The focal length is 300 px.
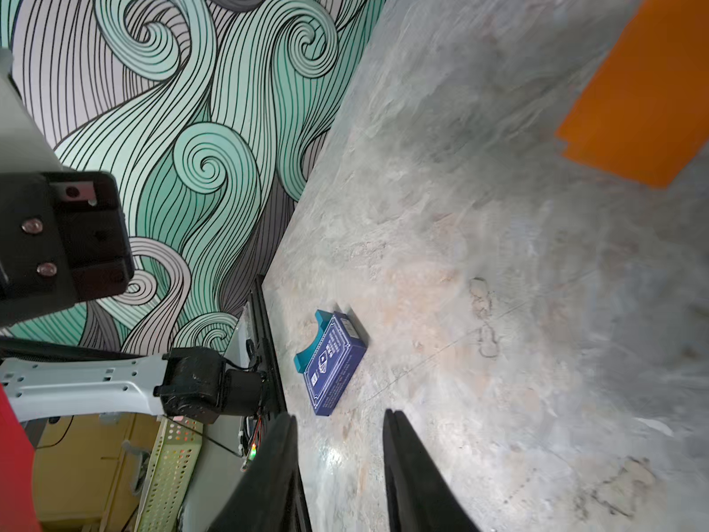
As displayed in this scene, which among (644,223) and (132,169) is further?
(132,169)

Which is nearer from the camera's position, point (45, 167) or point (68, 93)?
point (45, 167)

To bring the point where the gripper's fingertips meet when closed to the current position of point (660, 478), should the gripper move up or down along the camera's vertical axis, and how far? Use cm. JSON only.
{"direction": "down", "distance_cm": 3.4}

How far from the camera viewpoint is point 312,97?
61.7 centimetres

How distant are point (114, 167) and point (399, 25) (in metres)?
0.55

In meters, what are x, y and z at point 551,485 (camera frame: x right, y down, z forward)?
(0.101, 0.106, 0.162)

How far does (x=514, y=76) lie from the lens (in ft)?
0.81

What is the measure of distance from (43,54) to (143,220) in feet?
0.90

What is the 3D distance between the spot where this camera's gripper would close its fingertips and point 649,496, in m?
0.14

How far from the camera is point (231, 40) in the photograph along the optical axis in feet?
1.72

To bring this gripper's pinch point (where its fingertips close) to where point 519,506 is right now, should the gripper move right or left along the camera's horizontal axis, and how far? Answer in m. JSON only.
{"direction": "right", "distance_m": 0.095}

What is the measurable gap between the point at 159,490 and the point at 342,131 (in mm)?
832

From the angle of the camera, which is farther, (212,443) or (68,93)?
(212,443)

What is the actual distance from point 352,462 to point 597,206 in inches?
10.59

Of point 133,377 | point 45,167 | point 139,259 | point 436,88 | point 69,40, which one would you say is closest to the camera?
point 45,167

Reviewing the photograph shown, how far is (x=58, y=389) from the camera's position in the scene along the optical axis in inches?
13.91

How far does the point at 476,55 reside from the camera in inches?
11.48

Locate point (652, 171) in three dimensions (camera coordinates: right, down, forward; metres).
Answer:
(0.152, -0.045, 0.162)

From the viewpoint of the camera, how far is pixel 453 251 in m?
0.25

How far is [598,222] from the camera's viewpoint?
0.579ft

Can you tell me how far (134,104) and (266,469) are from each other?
2.149 feet

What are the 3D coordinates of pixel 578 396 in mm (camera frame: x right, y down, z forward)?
(115, 63, 163)

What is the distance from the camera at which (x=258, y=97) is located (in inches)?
22.83

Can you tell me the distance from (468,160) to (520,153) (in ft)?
0.15

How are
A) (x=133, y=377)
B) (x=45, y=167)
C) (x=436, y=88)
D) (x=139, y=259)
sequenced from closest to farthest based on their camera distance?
(x=45, y=167) < (x=436, y=88) < (x=133, y=377) < (x=139, y=259)

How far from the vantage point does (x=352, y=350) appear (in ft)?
1.01

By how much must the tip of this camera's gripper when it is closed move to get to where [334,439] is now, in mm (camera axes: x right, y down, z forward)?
(-16, 120, 219)
